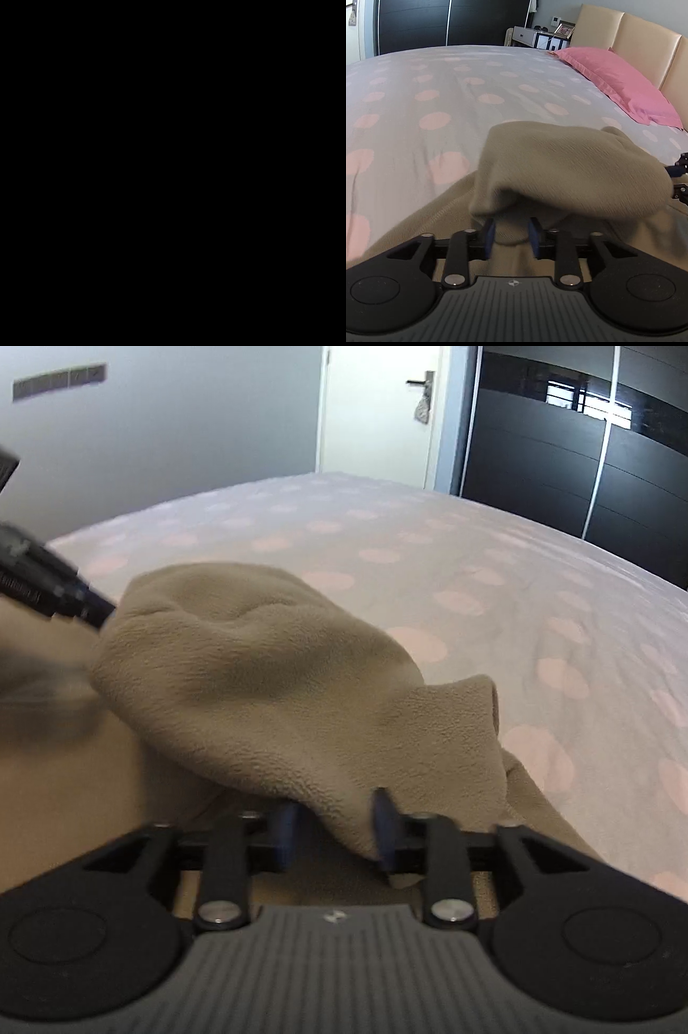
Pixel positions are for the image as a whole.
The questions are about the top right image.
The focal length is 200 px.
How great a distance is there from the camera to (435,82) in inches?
20.94

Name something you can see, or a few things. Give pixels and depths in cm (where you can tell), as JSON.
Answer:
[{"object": "dotted bedspread", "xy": [407, 105], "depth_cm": 41.3}, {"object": "beige fleece garment", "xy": [564, 168]}, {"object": "pink pillow", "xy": [617, 79], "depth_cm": 75.9}, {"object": "cream padded headboard", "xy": [670, 58]}]

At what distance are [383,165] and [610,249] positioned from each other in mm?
328

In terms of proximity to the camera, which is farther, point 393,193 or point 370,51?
point 370,51

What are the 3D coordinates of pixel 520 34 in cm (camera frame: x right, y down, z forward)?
(3.9, -126.3, 151.5)

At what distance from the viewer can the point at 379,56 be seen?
782 millimetres

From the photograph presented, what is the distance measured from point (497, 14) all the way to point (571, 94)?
1.78 metres

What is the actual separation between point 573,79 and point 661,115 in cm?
44.8

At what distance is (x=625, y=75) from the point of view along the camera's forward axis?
2.526 ft

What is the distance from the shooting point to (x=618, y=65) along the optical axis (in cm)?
82.1

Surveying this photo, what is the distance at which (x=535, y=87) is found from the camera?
62.5 cm

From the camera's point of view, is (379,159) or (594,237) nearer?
(594,237)

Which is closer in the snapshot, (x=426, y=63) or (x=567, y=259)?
(x=567, y=259)

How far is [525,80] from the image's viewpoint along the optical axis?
2.186 ft

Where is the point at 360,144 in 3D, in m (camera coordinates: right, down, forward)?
(-0.303, -0.054, 0.292)

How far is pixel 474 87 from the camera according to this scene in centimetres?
53.8

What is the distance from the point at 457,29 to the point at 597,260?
2238 mm

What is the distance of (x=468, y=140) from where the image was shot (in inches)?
13.92
